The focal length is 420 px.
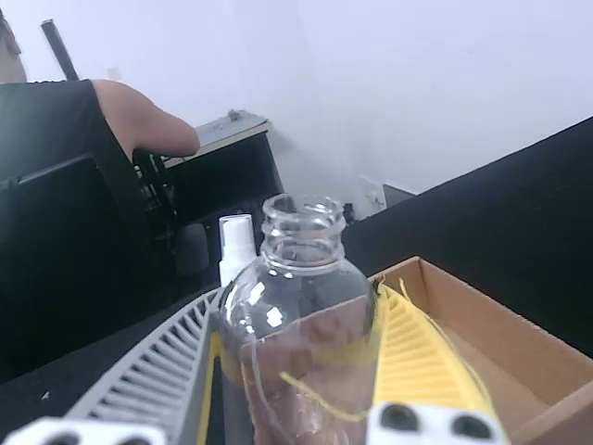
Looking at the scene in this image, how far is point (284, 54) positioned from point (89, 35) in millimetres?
709

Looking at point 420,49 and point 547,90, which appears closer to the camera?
point 547,90

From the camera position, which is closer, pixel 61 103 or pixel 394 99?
pixel 61 103

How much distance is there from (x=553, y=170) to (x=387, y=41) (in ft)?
2.474

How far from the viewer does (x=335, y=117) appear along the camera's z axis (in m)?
1.568

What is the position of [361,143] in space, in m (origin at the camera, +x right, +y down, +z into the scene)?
(0.265, -0.258, 1.466)

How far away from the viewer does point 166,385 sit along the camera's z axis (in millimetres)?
88

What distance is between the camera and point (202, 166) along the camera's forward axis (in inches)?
60.52

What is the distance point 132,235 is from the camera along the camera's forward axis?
0.612 metres

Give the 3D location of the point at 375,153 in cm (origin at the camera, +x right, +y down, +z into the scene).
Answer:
(30.0, -21.3, 140.4)

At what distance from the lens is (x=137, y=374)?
0.292 feet

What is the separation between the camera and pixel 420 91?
1.091 m

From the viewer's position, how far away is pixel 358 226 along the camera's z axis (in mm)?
524

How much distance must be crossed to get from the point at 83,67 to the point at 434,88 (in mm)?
1249

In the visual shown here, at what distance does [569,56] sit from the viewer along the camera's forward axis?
0.717 metres

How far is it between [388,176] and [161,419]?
136.3 cm

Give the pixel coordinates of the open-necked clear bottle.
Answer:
(302, 305)
